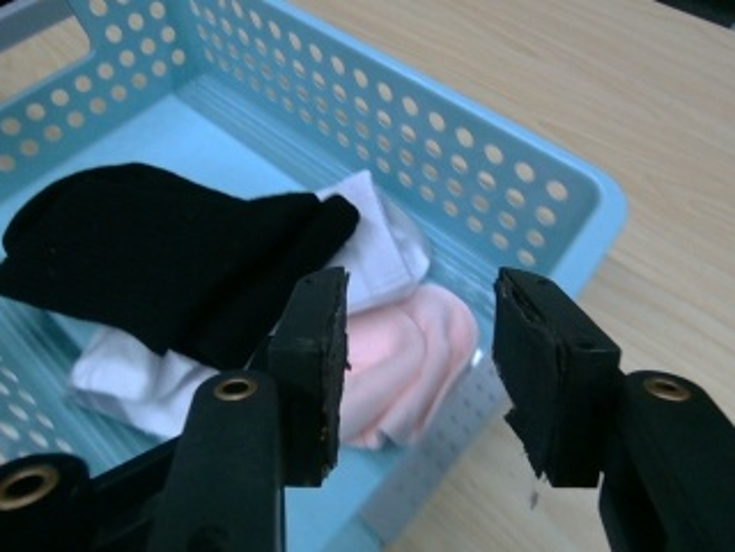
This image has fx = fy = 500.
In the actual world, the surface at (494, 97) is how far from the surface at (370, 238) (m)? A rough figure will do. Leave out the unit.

0.16

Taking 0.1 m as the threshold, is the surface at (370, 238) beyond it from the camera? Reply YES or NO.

YES.

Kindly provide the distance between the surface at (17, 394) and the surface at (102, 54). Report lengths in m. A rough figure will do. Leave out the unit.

0.19

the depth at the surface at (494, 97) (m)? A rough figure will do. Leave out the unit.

0.32

